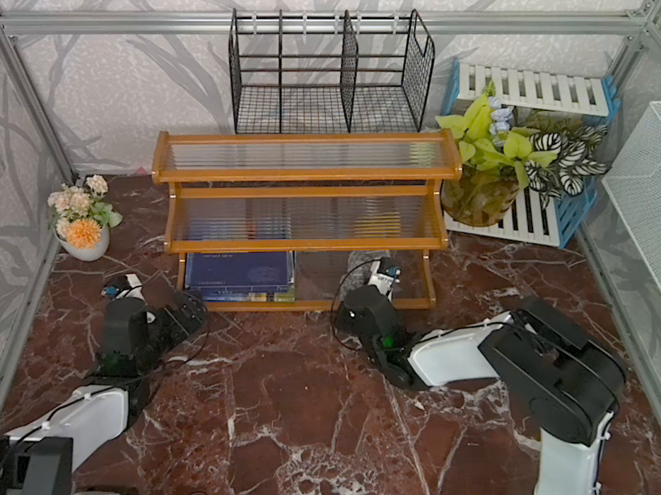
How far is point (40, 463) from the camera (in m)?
0.444
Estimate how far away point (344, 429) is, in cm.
86.1
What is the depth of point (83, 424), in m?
0.539
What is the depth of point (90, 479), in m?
0.811
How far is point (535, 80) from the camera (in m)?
1.018
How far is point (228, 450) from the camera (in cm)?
83.7
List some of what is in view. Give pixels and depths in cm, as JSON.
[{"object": "green potted plant", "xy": [495, 161], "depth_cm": 92.7}, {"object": "flower pot with orange flowers", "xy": [83, 222], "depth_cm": 99.9}, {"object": "white slatted crate blue frame", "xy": [532, 97], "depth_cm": 98.7}, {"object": "variegated dark leaf plant", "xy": [572, 142], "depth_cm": 91.3}, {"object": "black wire rack", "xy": [292, 71], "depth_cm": 107.1}]
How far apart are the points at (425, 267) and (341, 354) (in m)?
0.242
